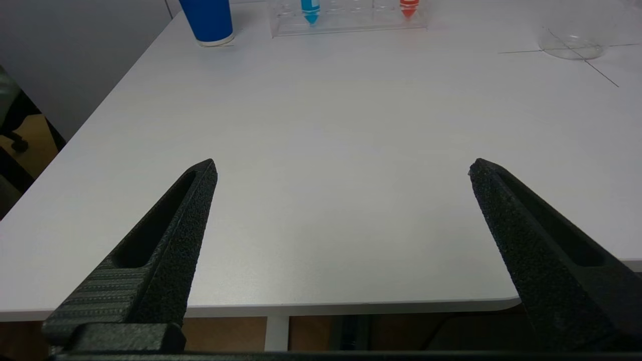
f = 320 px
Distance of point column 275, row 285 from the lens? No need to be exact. 0.22 metres
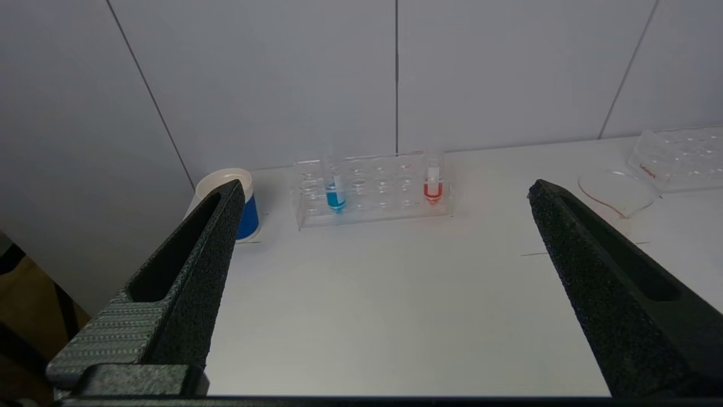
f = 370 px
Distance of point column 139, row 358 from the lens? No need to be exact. 0.06 metres
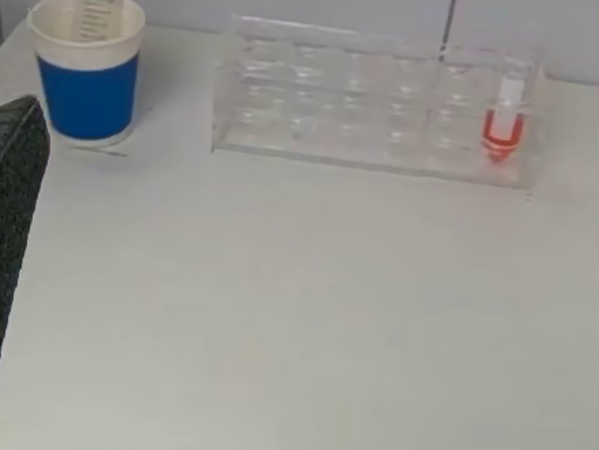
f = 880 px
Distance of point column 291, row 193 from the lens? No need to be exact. 0.62 metres
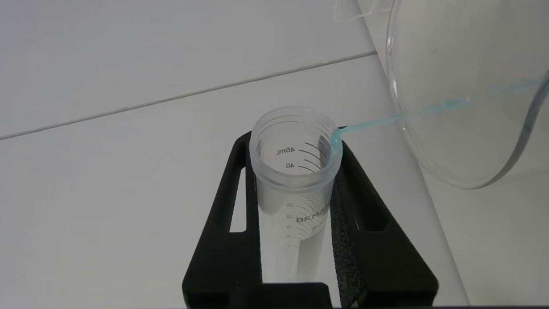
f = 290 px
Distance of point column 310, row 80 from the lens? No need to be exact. 0.40 metres
